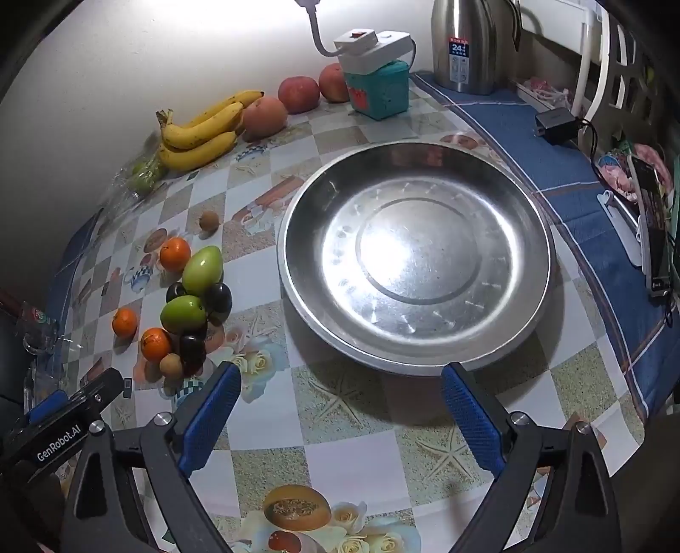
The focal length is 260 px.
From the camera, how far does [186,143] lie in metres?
0.333

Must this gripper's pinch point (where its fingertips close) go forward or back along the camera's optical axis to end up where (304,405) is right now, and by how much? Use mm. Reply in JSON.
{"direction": "forward", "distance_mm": 52}

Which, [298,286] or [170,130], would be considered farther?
[170,130]

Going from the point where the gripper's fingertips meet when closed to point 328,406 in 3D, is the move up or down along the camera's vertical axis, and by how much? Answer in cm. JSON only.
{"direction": "down", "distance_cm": 4.7}

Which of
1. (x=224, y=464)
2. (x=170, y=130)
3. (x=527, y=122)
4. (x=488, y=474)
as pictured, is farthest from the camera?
(x=170, y=130)

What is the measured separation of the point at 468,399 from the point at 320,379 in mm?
128

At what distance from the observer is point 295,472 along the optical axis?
0.158 metres

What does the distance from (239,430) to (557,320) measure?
281 millimetres

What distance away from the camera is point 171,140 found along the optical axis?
1.081 ft

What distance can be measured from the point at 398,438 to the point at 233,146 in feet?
1.530

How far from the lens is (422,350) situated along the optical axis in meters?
0.177

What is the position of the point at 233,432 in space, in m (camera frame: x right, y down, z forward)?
(-0.087, 0.115, 0.180)

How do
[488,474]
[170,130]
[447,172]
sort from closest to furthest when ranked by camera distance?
[488,474], [447,172], [170,130]

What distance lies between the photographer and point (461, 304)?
0.621 feet

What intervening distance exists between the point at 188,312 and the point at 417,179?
26.1 cm

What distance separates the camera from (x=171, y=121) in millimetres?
334

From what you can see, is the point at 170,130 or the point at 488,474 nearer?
the point at 488,474

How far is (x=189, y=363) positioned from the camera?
215mm

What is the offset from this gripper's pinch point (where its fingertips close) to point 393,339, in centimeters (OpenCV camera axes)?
(4.0, -0.2, 5.9)

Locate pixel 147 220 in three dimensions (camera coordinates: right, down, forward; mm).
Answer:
(-320, -120, 339)

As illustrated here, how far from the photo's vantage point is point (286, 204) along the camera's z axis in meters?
0.273

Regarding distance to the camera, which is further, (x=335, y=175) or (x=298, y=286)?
(x=335, y=175)

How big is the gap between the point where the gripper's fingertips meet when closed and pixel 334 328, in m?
0.048

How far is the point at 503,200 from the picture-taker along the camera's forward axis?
205mm

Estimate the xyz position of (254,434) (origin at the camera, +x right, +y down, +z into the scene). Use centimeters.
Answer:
(-6.7, 11.2, 17.7)

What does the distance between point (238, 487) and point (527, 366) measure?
248 millimetres

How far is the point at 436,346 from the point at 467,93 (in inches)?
18.43
